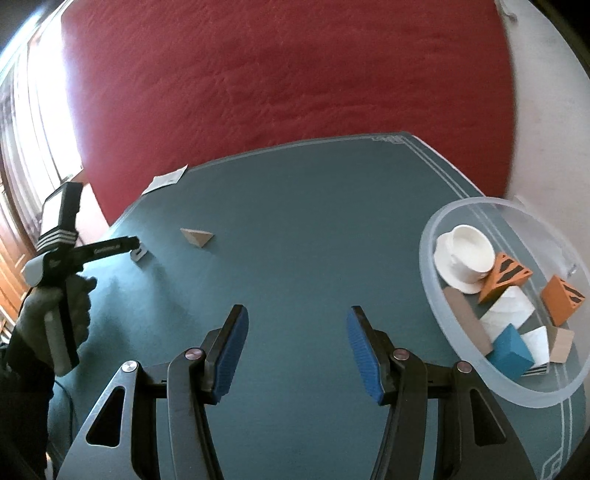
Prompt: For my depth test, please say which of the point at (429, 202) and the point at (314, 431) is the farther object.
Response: the point at (429, 202)

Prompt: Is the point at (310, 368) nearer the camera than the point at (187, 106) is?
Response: yep

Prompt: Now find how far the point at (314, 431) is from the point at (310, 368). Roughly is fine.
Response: about 45mm

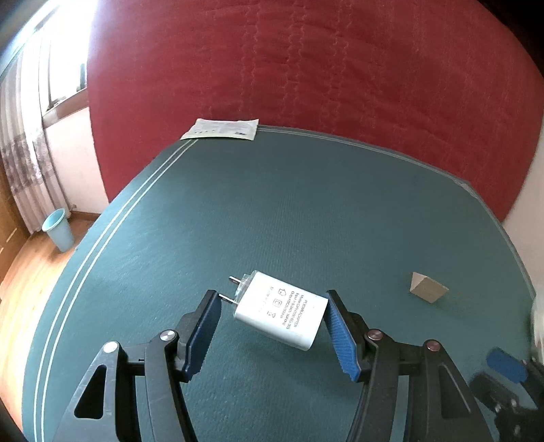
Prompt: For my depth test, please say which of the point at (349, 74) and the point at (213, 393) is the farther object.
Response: the point at (349, 74)

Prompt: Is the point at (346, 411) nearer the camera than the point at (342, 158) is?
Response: yep

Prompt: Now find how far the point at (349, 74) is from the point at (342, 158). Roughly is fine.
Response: about 230mm

